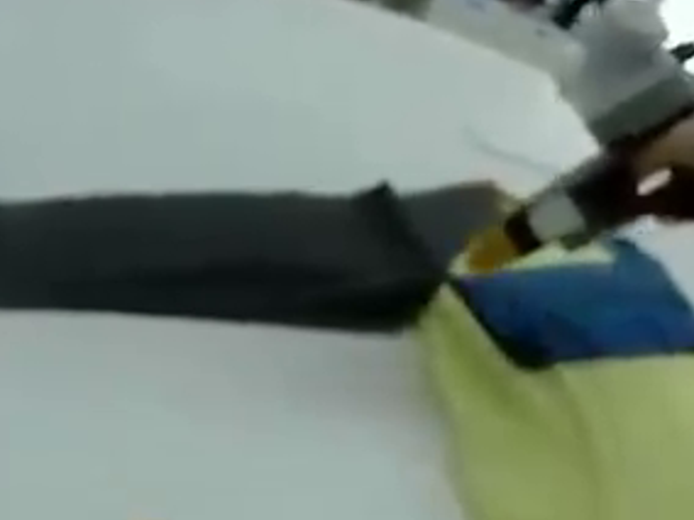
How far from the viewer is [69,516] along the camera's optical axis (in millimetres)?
173

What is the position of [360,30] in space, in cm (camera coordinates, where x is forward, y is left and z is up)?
(82.0, -0.7, 38.7)

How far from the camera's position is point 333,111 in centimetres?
52.7

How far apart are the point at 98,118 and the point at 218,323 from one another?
0.773 ft

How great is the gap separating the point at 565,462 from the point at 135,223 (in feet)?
0.981

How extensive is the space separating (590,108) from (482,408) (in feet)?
0.596

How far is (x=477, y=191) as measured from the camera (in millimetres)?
477

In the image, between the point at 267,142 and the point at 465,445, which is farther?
the point at 267,142

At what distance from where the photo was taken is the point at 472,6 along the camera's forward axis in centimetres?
219.0

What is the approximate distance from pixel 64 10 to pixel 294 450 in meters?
0.633

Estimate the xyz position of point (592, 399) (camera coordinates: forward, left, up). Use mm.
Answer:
(315, -165, -94)

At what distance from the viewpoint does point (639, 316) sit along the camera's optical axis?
0.414 metres

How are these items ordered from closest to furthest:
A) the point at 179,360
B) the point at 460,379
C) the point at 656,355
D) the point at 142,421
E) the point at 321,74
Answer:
the point at 142,421 → the point at 179,360 → the point at 460,379 → the point at 656,355 → the point at 321,74

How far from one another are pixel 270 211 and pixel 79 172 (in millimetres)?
144

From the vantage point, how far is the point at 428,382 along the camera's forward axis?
0.951 feet

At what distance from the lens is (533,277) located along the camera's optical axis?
1.327ft

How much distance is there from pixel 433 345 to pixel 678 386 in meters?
0.229

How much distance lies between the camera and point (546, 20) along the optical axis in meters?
2.306

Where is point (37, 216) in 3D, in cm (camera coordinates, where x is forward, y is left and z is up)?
(28.6, 19.7, 3.2)

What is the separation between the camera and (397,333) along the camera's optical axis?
31.2cm

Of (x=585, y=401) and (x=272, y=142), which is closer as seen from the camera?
(x=585, y=401)

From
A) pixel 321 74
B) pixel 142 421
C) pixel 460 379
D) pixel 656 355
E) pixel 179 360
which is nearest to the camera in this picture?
pixel 142 421
